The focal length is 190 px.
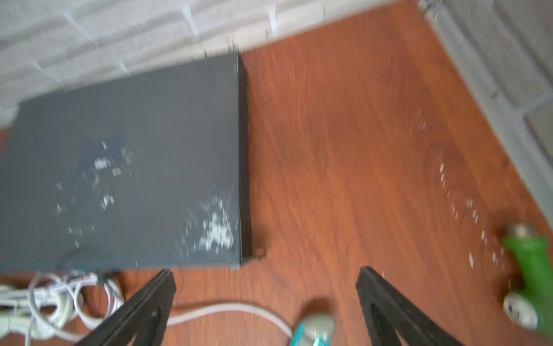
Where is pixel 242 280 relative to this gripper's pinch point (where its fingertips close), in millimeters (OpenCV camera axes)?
(-32, 80, 151)

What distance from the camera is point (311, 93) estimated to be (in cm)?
30.3

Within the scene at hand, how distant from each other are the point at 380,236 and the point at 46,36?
59.0cm

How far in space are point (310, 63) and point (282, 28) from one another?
11.5 cm

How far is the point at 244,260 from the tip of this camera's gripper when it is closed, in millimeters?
137

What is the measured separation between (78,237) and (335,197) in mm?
347

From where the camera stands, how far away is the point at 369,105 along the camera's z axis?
0.915 feet

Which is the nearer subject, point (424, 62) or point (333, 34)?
point (424, 62)

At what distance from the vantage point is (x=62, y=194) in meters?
0.288

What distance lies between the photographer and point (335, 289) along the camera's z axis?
223 millimetres

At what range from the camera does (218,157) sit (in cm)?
25.2

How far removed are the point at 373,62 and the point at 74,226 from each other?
0.487 m

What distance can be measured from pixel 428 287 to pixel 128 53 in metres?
0.573

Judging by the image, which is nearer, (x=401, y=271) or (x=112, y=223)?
(x=401, y=271)

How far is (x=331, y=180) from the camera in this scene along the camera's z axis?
25.9cm

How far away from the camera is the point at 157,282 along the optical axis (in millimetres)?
83

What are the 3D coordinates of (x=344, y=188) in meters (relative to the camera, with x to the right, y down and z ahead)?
(0.100, 0.022, 0.253)

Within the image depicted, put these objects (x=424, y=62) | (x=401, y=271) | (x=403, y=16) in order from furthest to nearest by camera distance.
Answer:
1. (x=403, y=16)
2. (x=424, y=62)
3. (x=401, y=271)

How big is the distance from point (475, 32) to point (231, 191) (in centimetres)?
43.6

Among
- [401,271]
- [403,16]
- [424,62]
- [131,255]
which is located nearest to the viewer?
[401,271]

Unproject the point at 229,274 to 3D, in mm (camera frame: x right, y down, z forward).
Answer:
(-49, 125, 251)

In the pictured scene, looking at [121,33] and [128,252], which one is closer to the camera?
[128,252]

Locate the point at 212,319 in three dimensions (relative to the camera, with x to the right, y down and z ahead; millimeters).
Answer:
(-68, 172, 240)

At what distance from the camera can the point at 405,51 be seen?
29.2 centimetres

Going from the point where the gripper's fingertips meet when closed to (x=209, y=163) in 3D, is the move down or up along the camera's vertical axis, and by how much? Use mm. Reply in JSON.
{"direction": "up", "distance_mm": 59}

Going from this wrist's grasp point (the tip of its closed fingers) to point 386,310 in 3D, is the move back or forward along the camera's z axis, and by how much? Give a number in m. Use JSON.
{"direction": "back", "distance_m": 0.021}

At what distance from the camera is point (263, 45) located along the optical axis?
0.349 metres
